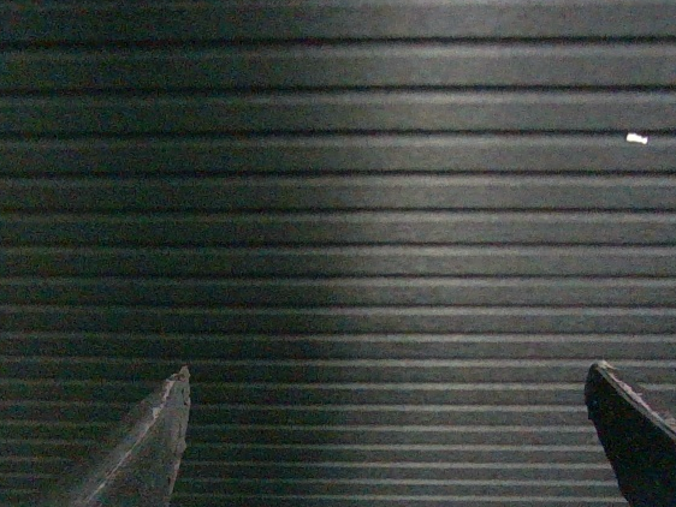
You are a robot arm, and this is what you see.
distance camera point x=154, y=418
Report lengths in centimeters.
Close to 8.3 centimeters.
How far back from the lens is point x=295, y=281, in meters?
Approximately 0.312 meters.
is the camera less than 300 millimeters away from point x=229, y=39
yes
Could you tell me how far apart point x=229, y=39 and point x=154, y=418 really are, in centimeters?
Around 21.8 centimeters.
